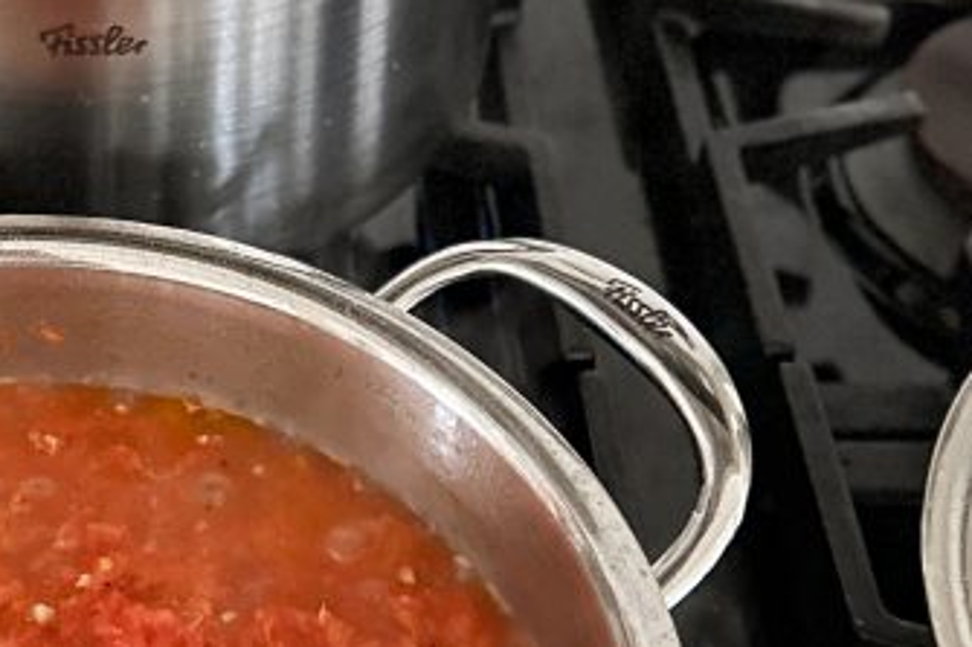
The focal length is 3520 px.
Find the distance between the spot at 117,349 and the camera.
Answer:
877 mm
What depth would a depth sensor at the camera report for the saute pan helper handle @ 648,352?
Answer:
810 mm
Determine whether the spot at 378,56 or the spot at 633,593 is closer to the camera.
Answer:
The spot at 633,593
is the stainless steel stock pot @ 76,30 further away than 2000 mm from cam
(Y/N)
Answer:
N
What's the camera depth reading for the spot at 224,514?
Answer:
857 mm
